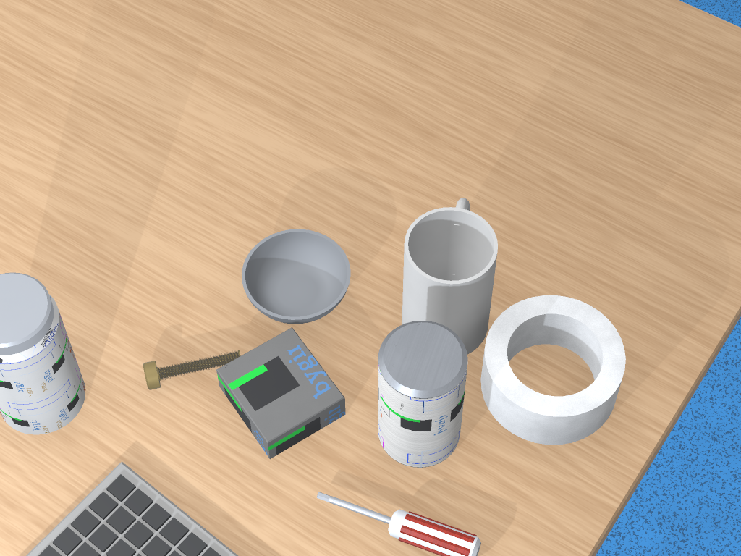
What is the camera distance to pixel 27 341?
1.025 m

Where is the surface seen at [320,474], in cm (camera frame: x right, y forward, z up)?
(-4.0, 111.6, -15.5)

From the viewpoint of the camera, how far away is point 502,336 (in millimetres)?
1129

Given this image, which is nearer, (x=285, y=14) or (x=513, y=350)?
(x=513, y=350)

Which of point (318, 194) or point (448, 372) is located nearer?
point (448, 372)

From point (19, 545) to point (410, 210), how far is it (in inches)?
17.37

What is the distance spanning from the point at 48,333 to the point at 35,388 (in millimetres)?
53

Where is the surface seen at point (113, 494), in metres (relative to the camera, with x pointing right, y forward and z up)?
(-0.199, 1.089, -0.167)

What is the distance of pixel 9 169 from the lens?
4.216 feet

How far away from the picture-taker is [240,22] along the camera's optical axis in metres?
1.385

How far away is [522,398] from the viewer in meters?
1.098

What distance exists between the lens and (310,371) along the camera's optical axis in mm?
1133

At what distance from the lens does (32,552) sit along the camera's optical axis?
1066 millimetres

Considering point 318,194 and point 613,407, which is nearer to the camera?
point 613,407

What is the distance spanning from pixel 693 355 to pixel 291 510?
1.174ft

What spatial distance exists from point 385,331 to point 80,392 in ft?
0.839

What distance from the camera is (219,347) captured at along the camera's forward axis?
1.180 m
